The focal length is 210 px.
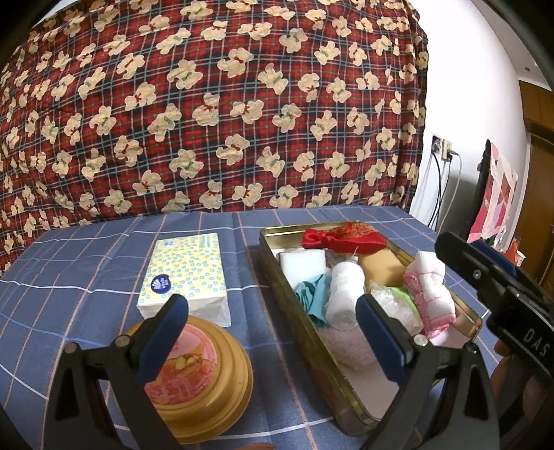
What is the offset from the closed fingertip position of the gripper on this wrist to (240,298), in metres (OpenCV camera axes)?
(-0.038, 0.043, 0.127)

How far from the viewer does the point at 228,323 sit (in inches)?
8.33

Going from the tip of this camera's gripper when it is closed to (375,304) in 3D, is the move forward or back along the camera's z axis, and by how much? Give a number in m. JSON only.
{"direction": "back", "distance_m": 0.037}

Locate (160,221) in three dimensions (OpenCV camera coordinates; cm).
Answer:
(-25.3, -3.5, 43.8)

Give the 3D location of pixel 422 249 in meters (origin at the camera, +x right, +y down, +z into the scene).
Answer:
(0.343, 0.029, 0.388)

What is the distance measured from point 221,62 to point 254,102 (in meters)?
0.123

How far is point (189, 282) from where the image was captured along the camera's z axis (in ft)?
0.647

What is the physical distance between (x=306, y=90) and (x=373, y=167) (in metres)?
0.305

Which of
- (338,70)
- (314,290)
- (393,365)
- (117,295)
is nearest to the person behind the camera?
(393,365)

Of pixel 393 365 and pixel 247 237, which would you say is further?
pixel 247 237

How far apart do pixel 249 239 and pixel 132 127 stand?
1.171 ft

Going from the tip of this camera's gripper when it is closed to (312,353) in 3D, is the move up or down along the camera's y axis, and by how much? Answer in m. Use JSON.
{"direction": "down", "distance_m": 0.064}

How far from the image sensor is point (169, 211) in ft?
1.579

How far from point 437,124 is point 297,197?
2.225 ft

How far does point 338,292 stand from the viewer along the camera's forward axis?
183 mm

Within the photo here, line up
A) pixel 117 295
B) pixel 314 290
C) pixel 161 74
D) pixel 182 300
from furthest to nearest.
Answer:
pixel 161 74
pixel 117 295
pixel 314 290
pixel 182 300

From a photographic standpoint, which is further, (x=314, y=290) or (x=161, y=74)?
(x=161, y=74)

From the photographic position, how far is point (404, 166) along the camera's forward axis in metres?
0.567

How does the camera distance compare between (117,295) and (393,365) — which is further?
(117,295)

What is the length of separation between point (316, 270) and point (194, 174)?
360mm

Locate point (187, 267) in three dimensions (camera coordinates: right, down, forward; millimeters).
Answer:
(-92, 33, 218)

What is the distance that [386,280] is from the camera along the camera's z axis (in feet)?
0.783

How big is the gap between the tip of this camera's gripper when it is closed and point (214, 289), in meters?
0.085

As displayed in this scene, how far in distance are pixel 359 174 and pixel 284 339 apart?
1.731ft

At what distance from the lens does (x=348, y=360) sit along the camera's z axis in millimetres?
156

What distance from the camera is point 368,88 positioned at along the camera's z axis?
43.7cm

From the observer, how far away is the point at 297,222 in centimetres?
48.3
